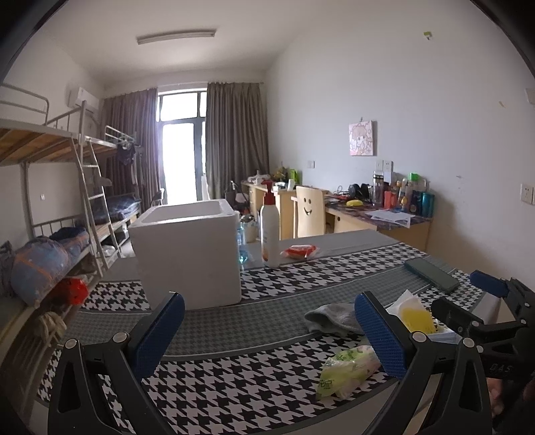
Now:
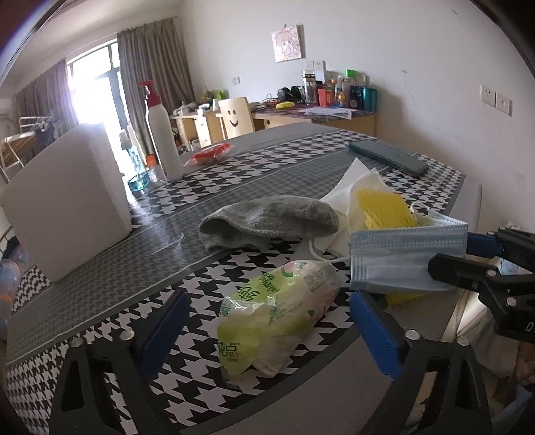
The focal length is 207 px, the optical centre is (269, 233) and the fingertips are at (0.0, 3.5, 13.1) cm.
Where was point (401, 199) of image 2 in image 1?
[429, 314]
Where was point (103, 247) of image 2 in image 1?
[217, 304]
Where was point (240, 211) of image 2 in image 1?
[332, 311]
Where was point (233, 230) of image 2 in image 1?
[328, 323]
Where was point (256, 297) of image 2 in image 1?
[345, 359]
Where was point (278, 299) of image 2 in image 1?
[355, 362]
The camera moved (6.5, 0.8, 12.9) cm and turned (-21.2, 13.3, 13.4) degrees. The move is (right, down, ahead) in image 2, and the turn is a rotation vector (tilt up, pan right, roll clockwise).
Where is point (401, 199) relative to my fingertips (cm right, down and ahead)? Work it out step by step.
In image 1: (429, 314)
Lens distortion: too large to triangulate
Depth by eye ≈ 17.8 cm
Right of the camera ≈ 13.6 cm
Down from the camera ≈ -3.5 cm
From the fingertips = (right, down, depth) - fingertips = (13.6, -3.5, 17.8) - (0.0, 3.5, 13.1) = (13.6, -7.0, 4.7) cm
Between the fingers? no
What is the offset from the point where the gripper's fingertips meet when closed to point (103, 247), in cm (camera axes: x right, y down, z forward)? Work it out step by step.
In image 1: (217, 304)
Lens distortion: too large to triangulate
Depth by eye ≈ 20.6 cm
Right of the camera ≈ -21.8 cm
Down from the camera ≈ 1.9 cm
From the fingertips = (right, down, depth) - fingertips = (-21.8, 1.9, 20.6) - (0.0, 3.5, 13.1) = (-21.8, -1.6, 7.5) cm
Between the fingers? no
